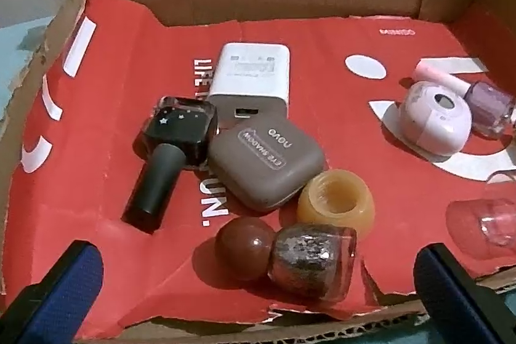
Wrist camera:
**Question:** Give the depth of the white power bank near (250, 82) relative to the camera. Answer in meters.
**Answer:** 0.209 m.

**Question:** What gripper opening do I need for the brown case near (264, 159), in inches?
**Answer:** 1.9 in.

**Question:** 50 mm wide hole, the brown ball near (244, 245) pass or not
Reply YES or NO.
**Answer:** YES.

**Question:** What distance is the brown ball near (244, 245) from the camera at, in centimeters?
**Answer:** 14.0 cm.

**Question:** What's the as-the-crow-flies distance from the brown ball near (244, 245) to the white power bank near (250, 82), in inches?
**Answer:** 3.9 in.

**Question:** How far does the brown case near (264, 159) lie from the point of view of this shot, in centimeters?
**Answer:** 17.6 cm.

